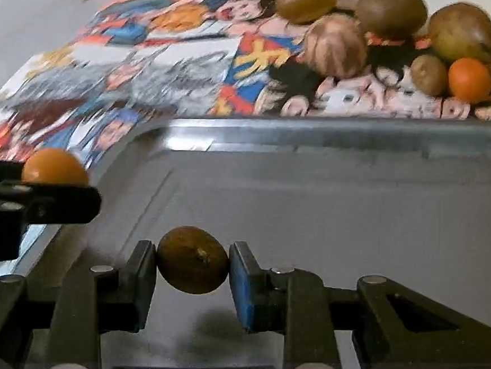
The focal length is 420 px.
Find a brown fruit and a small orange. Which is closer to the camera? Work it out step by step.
Brown fruit: pixel (192, 260), depth ≈ 13.3 cm
Small orange: pixel (470, 82), depth ≈ 23.4 cm
Compare the depths: 13.3 < 23.4
Answer: brown fruit
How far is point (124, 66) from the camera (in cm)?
41.1
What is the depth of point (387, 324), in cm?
6.7
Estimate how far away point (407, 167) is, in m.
0.21
